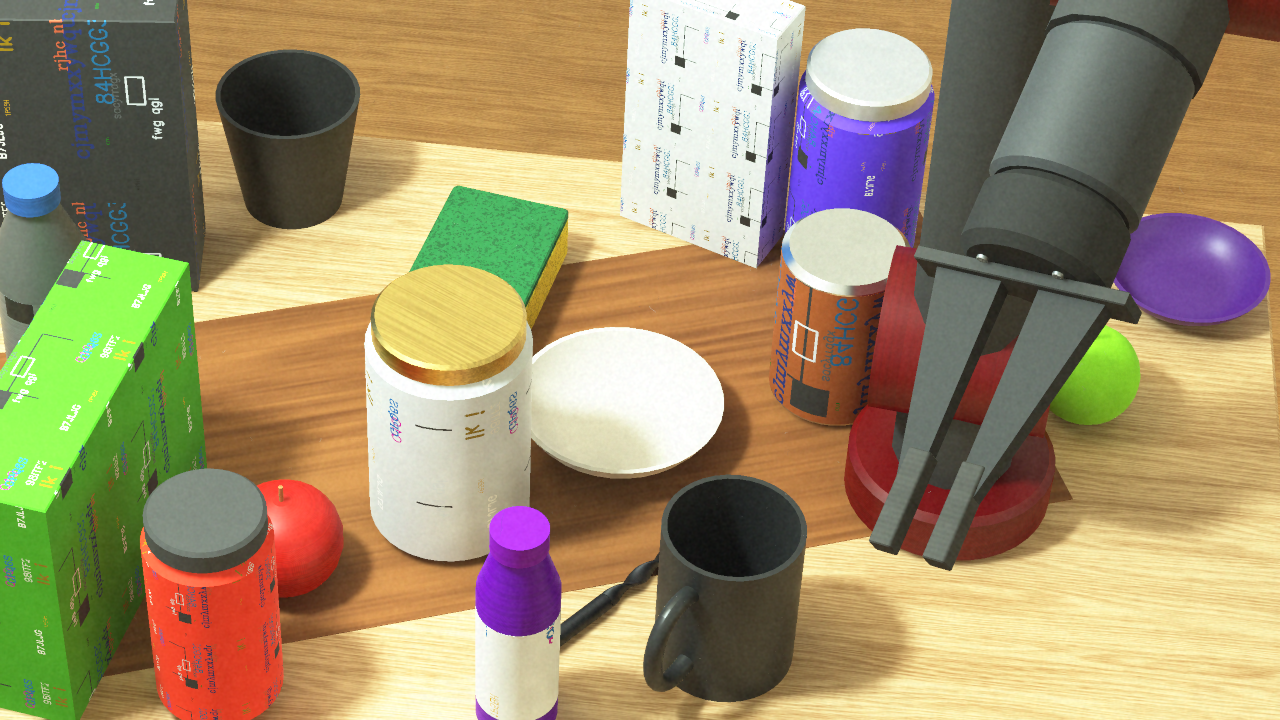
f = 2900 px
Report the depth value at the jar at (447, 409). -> That's 151 centimeters.
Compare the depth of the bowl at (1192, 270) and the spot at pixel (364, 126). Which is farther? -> My answer is the spot at pixel (364, 126).
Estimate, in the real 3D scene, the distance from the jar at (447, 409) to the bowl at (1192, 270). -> Straight line: 53 centimeters.
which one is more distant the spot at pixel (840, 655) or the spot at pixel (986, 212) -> The spot at pixel (840, 655) is deeper.
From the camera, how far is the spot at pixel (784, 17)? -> Close to 168 centimeters.
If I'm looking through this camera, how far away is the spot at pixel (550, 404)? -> It's about 168 centimeters away.
